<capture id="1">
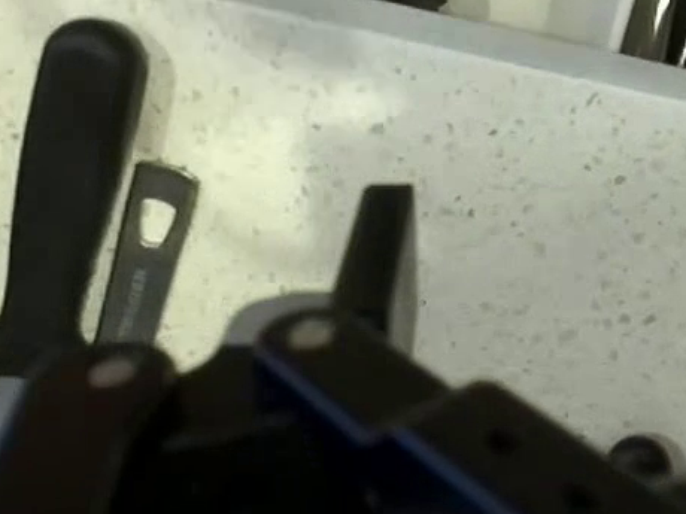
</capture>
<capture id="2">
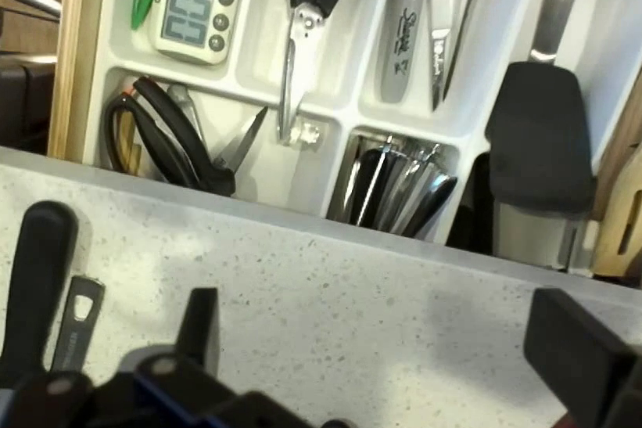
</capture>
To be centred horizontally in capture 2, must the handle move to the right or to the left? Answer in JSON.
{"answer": "right"}
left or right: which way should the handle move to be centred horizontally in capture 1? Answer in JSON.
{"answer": "right"}
